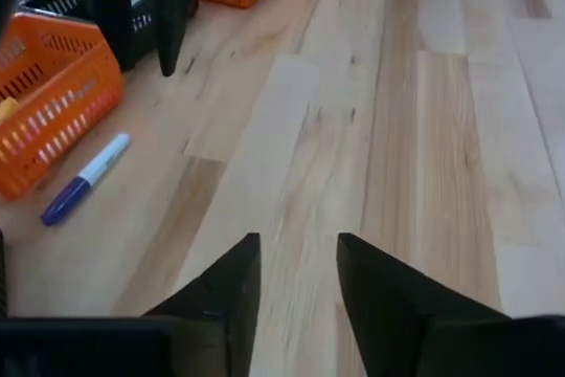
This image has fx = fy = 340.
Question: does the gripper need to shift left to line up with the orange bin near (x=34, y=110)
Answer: yes

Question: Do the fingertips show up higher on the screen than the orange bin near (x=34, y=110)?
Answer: no

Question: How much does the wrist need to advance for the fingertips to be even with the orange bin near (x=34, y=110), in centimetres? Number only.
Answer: 12.8

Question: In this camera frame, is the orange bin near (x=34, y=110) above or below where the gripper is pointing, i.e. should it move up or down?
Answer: up

